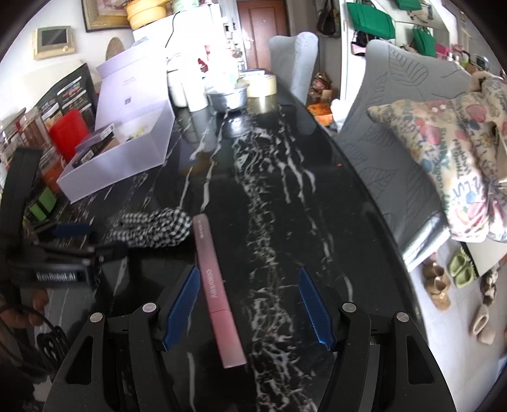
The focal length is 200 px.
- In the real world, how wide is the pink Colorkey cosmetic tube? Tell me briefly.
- The pink Colorkey cosmetic tube: about 1.5 centimeters.
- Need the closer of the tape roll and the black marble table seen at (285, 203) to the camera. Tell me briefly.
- The black marble table is in front.
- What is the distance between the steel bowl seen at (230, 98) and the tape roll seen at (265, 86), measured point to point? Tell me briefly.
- I'd say 14.9 centimeters.
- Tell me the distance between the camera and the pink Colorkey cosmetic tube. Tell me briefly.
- 13.2 centimeters, roughly.
